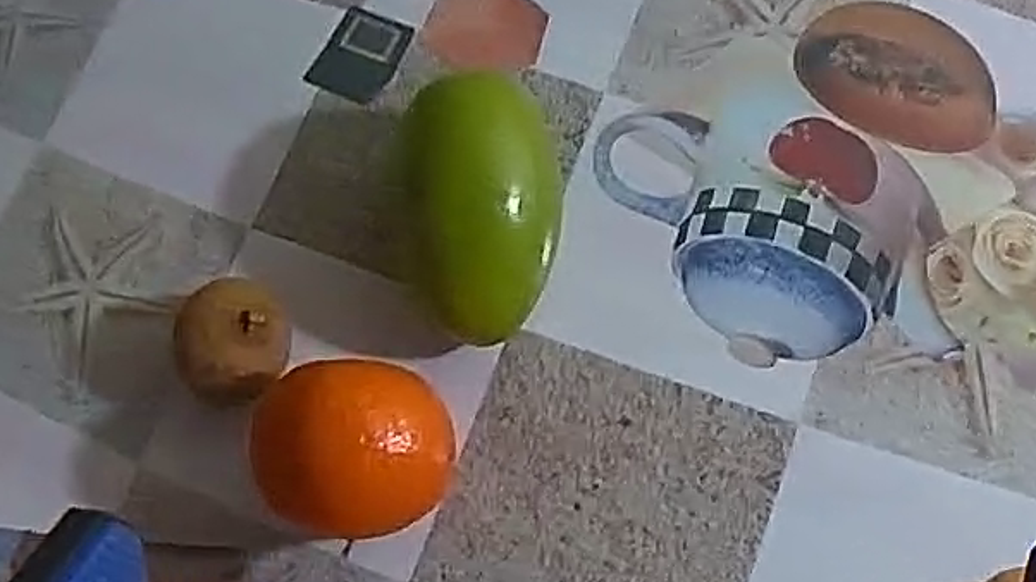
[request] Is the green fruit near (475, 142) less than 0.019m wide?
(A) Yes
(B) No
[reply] B
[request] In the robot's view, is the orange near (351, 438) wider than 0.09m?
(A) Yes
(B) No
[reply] B
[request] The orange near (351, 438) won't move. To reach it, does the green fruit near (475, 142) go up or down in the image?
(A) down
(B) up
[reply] A
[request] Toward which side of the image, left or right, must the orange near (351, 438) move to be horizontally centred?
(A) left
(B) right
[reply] B
